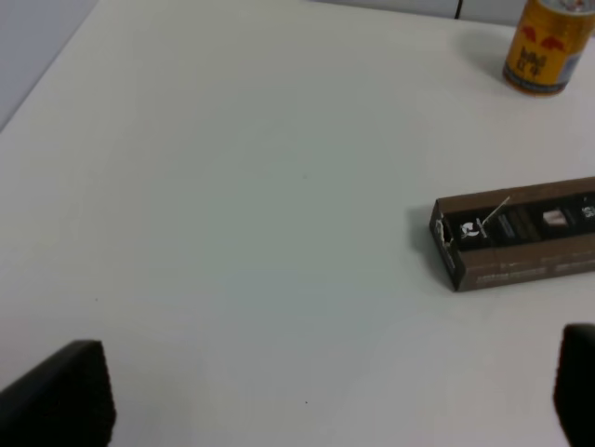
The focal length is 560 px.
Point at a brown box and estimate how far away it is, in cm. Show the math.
Location: (537, 237)
Edge pixels: (510, 189), (523, 281)
Span in the image = sqrt((523 - 510)^2 + (281 - 189)^2) = 93 px
Real span ≈ 7.0 cm
Distance from the camera = focal length * real span / span in the image = 560 * 7.0 / 93 = 42.2 cm
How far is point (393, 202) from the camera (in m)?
0.475
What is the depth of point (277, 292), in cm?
41.2
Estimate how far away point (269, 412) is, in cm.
35.5
